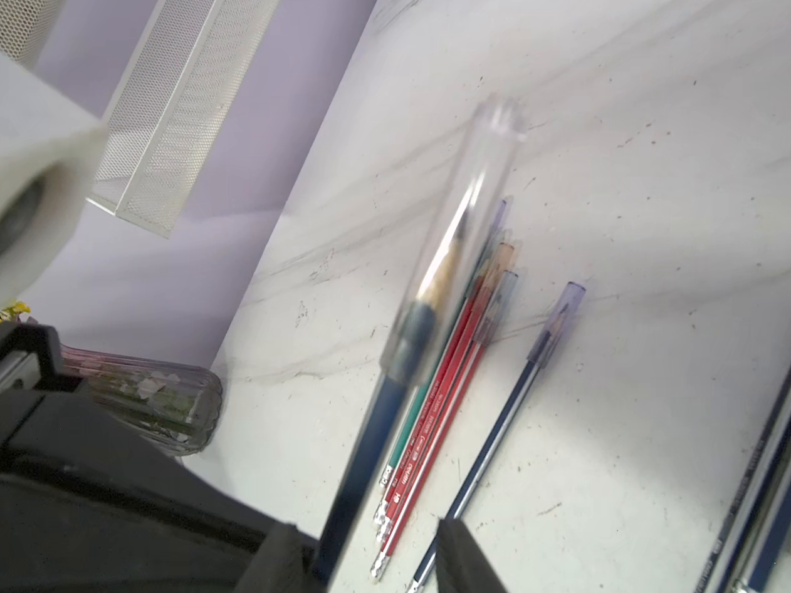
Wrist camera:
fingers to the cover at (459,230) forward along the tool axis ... 0.3 inches
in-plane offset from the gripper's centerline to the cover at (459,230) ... right by 0.6 inches, up by 2.6 inches
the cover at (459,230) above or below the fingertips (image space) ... above
